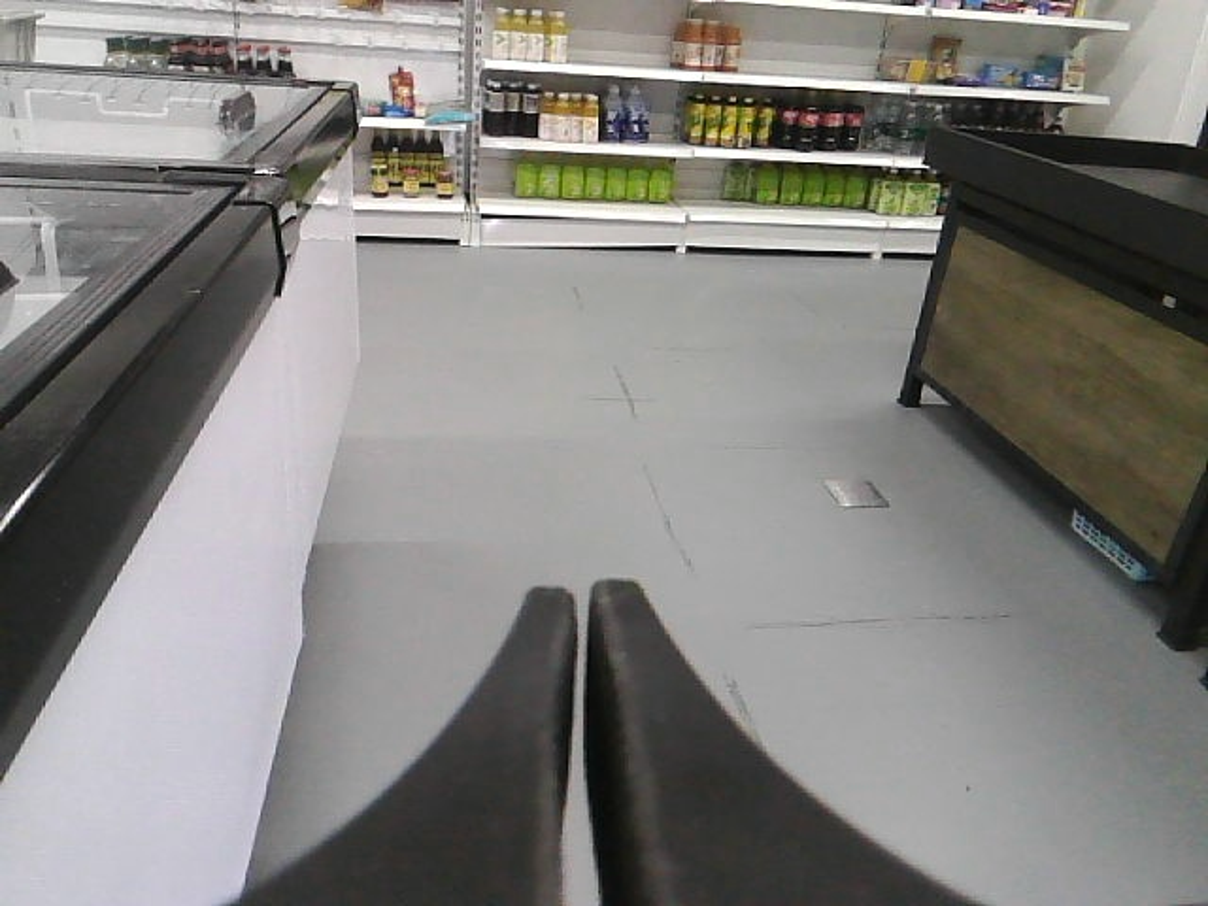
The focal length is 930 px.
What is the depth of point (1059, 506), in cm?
216.5
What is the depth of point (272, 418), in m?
0.89
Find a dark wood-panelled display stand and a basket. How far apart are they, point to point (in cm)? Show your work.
Dark wood-panelled display stand: pixel (1063, 325), depth ≈ 199.5 cm
Basket: pixel (1080, 523), depth ≈ 200.8 cm
Difference in the image plane ≈ 42.5 cm
Depth difference = 200.8 − 199.5 = 1.3 cm
Total distance = √(difference in the image plane² + depth difference²) = √(42.5² + 1.3²) = 42.5 cm
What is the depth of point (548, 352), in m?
2.85
